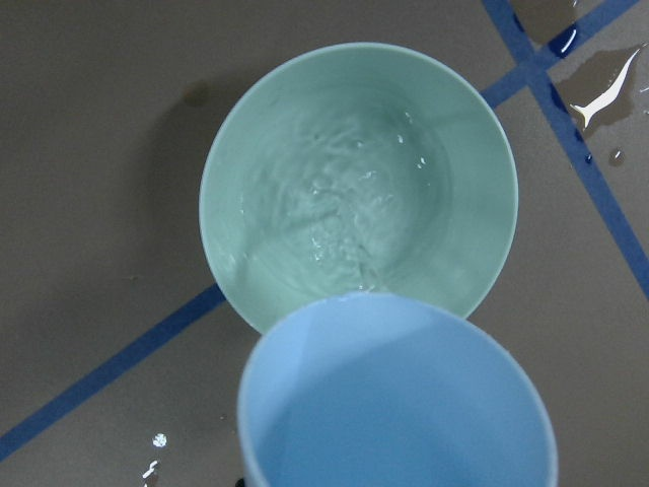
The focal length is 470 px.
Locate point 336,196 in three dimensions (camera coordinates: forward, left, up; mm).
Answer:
(213, -5, 21)

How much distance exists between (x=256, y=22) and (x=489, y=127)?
106mm

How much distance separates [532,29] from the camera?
208 millimetres

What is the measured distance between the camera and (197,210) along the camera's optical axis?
214mm

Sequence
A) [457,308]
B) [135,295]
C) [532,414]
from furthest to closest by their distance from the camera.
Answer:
[135,295], [457,308], [532,414]

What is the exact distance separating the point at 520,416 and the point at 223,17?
0.18m

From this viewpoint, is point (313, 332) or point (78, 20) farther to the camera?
point (78, 20)

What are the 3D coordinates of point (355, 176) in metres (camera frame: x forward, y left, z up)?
(0.212, -0.014, 0.030)

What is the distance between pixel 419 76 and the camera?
17.2 cm

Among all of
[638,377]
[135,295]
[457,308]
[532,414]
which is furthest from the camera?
[638,377]

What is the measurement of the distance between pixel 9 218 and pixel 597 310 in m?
0.29

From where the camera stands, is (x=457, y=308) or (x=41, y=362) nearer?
(x=457, y=308)

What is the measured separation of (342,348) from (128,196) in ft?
0.41

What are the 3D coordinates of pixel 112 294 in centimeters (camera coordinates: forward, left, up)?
(21.9, 9.9, -2.5)

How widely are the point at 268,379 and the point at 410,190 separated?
0.387 ft

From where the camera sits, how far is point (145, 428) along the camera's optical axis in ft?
0.77

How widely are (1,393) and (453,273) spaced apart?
221 mm

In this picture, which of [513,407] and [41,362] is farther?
[41,362]

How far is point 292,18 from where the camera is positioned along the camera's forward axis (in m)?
0.20

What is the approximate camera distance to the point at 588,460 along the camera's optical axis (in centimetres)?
25.8

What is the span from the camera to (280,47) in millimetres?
201

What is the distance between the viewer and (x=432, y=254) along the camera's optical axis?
0.21 m

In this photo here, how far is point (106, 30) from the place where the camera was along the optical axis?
0.20 meters
